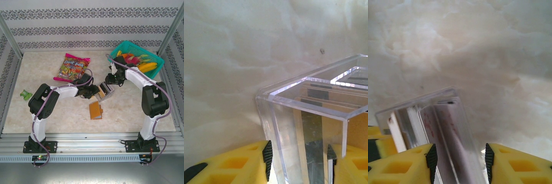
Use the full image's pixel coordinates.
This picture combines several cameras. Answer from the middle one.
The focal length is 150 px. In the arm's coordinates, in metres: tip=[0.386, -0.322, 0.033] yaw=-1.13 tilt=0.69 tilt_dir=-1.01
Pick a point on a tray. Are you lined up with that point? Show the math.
Tray: at (305, 99)
Going straight down, the gripper lands at: (299, 148)
Error right in the image ≈ -0.002 m
Error up in the image ≈ 0.036 m
Image right, in the arm's axes = (cos(yaw), sin(yaw)) = (cos(-1.13), sin(-1.13)) = (0.427, -0.904)
Image up, in the arm's axes = (-sin(yaw), cos(yaw)) = (0.904, 0.427)
Move = error right × image right + error up × image up = -0.002 × (0.427, -0.904) + 0.036 × (0.904, 0.427) = (0.032, 0.017) m
Target = tip + move = (0.386, -0.322) + (0.032, 0.017) = (0.418, -0.305) m
Distance to move = √(0.032² + 0.017²) = 0.036 m
Lined up (within 0.02 m)? 0.036 ≥ 0.02, so no
